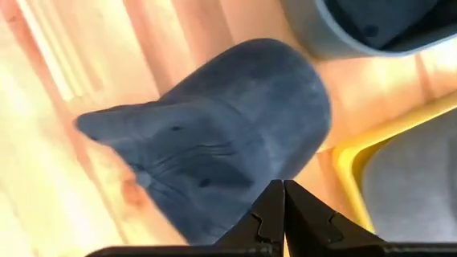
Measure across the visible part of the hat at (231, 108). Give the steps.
Physical size ≈ 19.0 cm
Opposite edges: (140, 184), (298, 53)
Size in the image = √((298 − 140)² + (184 − 53)²) = 205 px
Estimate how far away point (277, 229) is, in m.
0.065
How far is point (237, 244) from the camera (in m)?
0.057
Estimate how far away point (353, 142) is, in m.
0.262
